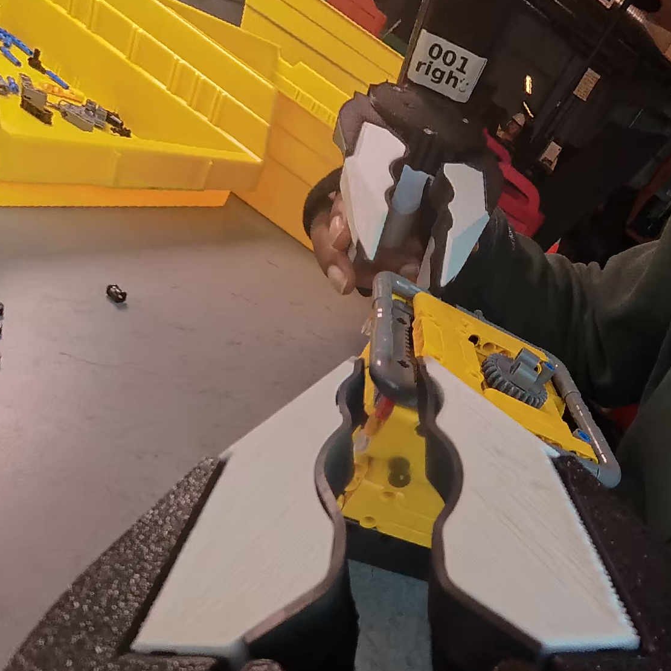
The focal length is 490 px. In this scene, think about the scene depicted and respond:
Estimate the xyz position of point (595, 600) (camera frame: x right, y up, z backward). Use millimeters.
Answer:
(37, -38, -59)

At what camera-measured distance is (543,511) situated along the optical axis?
0.248 feet

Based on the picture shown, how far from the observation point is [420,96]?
1.016 feet

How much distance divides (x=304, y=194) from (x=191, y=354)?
23.1 centimetres

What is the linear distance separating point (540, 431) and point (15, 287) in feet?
0.83

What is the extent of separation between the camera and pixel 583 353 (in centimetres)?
37.6

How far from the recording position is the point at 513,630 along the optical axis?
0.187ft

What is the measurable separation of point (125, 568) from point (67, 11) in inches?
21.86

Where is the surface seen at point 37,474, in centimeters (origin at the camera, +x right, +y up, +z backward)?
(-10.6, -5.3, -18.7)

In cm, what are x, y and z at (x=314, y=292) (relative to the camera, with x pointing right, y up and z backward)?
(-1.2, 3.0, -41.3)

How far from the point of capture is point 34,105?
1.369 ft

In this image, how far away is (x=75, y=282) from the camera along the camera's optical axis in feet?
0.95

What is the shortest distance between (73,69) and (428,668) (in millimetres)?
555

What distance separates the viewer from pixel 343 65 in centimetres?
71.9

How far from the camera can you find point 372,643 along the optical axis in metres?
0.18

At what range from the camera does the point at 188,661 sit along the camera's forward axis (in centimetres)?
5.9
